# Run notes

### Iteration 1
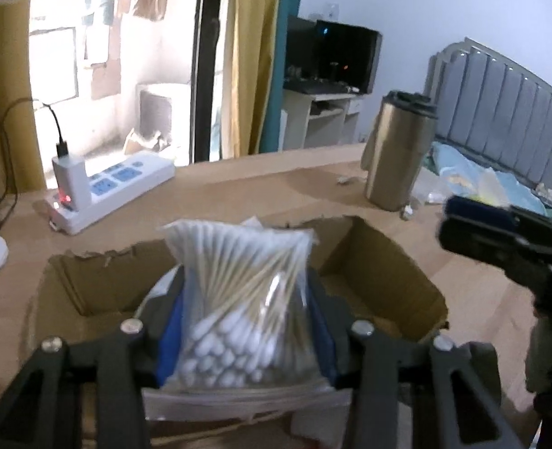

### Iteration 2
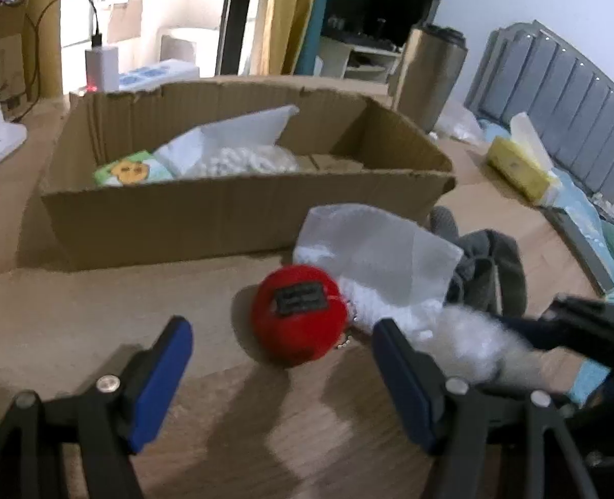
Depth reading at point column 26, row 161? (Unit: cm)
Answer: 20.1 centimetres
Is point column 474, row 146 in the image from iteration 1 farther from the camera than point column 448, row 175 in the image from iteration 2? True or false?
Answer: true
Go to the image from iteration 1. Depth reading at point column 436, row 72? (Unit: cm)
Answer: 155.3 centimetres
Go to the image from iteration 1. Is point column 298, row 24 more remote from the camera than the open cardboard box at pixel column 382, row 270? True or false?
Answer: true
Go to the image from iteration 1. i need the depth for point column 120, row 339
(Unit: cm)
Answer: 6.7 centimetres
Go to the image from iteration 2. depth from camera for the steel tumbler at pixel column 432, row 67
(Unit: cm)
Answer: 34.3 centimetres
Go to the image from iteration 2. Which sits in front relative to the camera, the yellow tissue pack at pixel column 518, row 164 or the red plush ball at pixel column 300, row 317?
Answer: the red plush ball
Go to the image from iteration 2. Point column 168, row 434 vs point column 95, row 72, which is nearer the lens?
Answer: point column 168, row 434
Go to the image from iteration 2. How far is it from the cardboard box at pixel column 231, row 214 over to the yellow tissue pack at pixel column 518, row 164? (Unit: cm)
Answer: 42.8 centimetres
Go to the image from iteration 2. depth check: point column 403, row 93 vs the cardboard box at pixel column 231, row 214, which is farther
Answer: point column 403, row 93
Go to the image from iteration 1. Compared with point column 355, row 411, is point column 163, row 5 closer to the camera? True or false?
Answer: false
